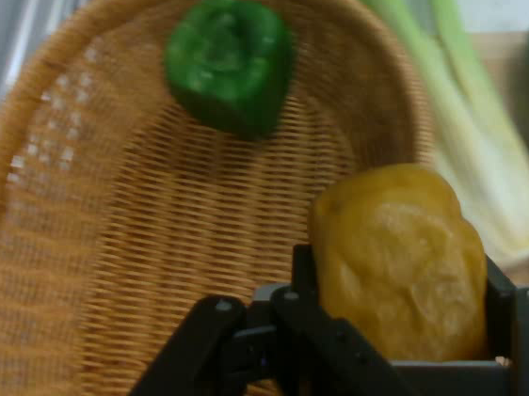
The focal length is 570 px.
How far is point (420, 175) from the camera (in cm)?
16.6
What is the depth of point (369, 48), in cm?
32.8
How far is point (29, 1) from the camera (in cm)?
56.4
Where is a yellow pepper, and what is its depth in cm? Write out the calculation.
Location: (401, 260)
Edges: (317, 270), (485, 258)
Size in the image = √((485 - 317)² + (270 - 258)²) = 168 px
Actual size ≈ 4.4 cm
Depth = focal length × actual size / size in the image = 570 × 4.4 / 168 = 14.9 cm
